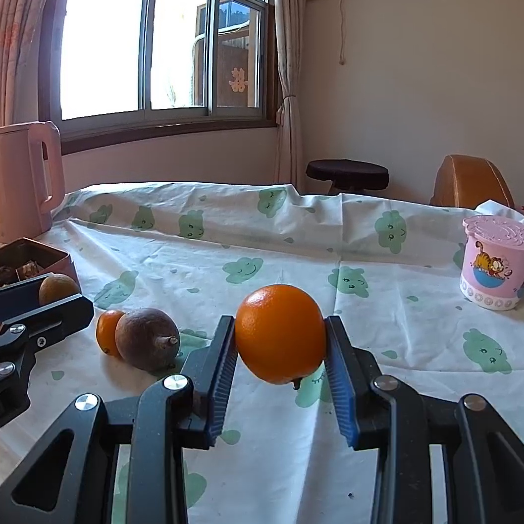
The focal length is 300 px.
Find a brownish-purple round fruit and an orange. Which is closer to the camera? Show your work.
Brownish-purple round fruit: at (145, 337), depth ≈ 18.7 cm
Orange: at (280, 330), depth ≈ 10.1 cm
Depths: 10.1 < 18.7
Answer: orange
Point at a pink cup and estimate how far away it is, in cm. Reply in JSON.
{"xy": [503, 247], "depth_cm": 24.4}
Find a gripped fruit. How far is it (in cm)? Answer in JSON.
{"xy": [57, 285], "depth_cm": 13.0}
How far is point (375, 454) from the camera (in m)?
0.14
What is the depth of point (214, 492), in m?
0.12
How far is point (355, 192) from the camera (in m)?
2.10
